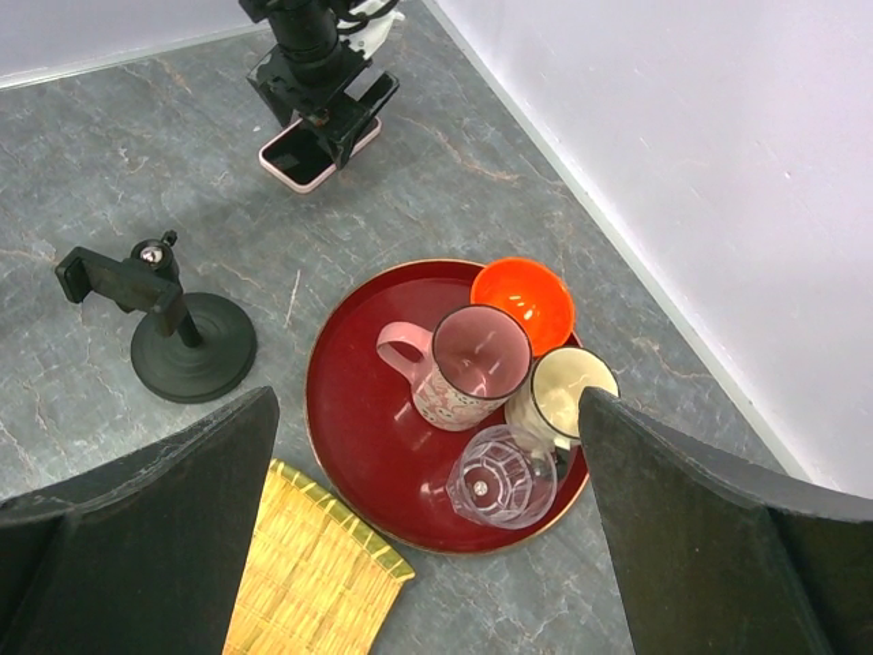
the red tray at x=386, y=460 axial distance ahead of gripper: 15.4 centimeters.
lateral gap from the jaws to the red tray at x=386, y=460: 4.2 centimeters to the left.
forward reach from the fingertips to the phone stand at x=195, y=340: 23.3 centimeters.
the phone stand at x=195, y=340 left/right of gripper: Left.
